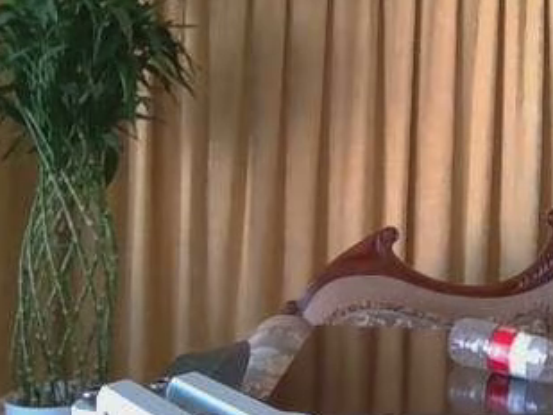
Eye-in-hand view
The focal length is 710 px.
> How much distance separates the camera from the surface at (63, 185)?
Approximately 2.323m
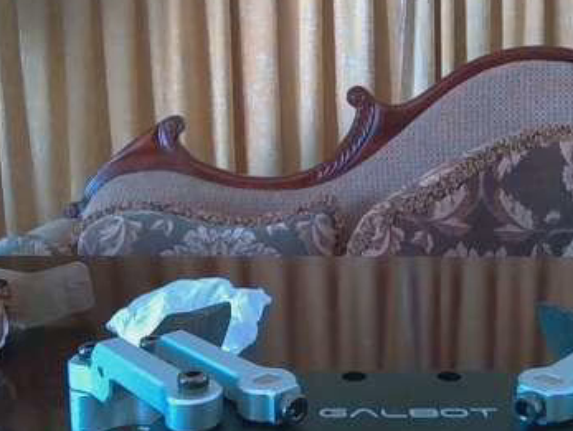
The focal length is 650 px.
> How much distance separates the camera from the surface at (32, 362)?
Approximately 0.508m
